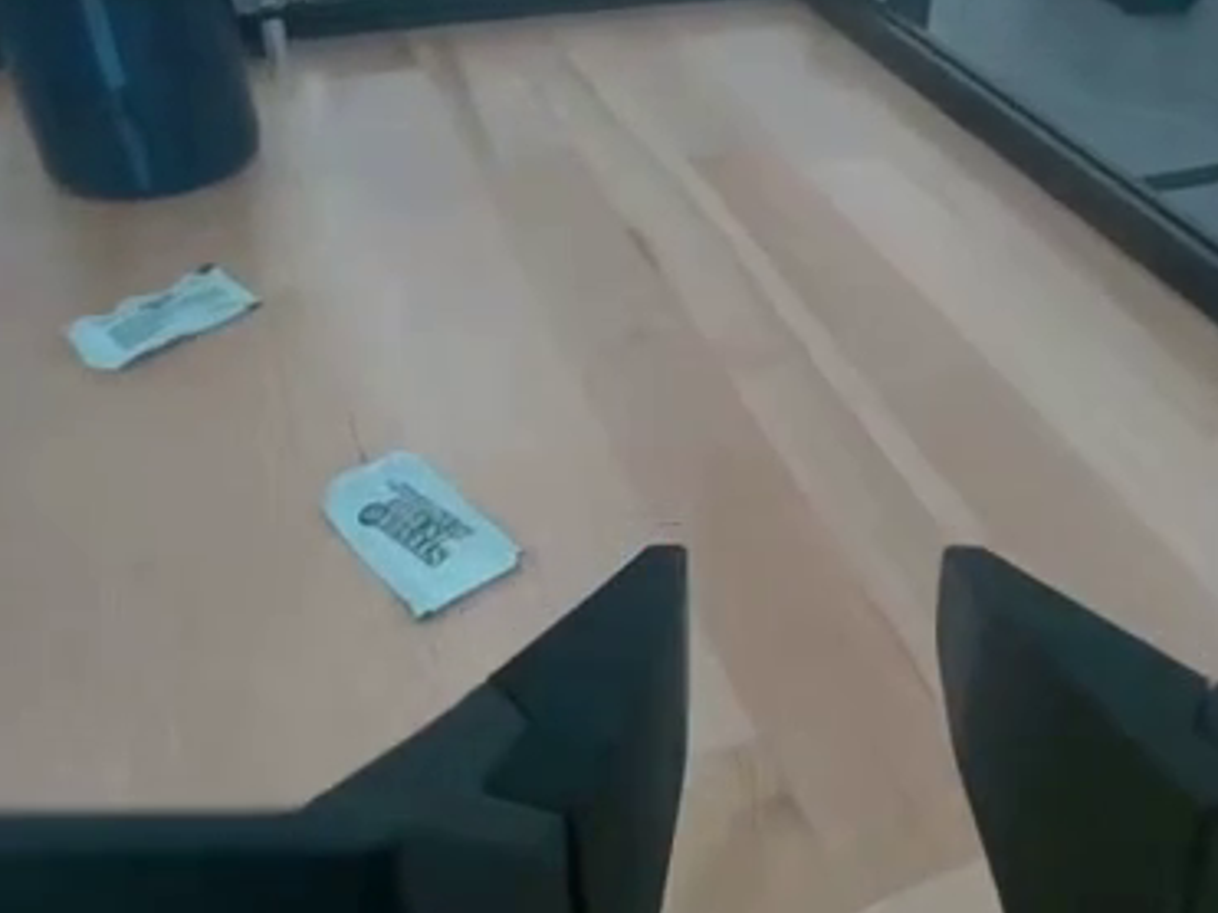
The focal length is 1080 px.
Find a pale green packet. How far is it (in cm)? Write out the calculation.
Pixel: (152, 320)
Endpoints: (76, 353), (236, 286)
Size in pixels = sqrt((236 - 76)^2 + (353 - 286)^2) = 173 px
Real size: about 5.8 cm
Depth = focal length * real size / size in pixels = 1080 * 5.8 / 173 = 36.2 cm
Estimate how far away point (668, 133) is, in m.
0.518
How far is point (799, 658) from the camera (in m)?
0.284
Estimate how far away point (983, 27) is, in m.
3.220
